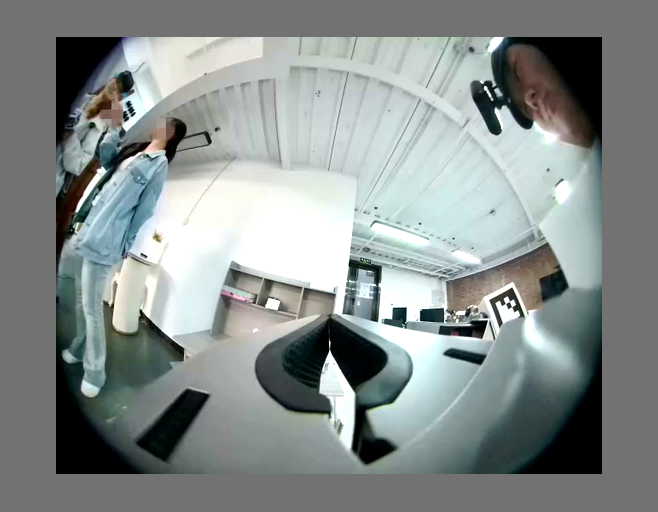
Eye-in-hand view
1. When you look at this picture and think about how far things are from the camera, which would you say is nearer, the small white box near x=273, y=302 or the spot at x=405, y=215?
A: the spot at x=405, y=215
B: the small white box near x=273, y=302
B: the small white box near x=273, y=302
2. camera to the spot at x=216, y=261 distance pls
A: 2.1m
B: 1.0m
B: 1.0m
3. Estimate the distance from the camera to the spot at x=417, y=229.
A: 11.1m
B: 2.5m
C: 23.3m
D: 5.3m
B: 2.5m
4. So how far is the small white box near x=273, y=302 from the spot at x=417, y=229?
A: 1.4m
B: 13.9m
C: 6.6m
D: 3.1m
D: 3.1m
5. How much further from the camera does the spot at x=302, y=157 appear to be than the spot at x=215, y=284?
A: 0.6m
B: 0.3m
A: 0.6m
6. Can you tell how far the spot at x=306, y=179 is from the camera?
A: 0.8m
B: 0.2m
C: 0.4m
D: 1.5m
D: 1.5m
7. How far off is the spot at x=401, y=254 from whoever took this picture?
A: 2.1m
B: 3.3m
B: 3.3m
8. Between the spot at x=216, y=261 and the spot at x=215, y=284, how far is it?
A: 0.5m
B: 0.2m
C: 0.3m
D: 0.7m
B: 0.2m
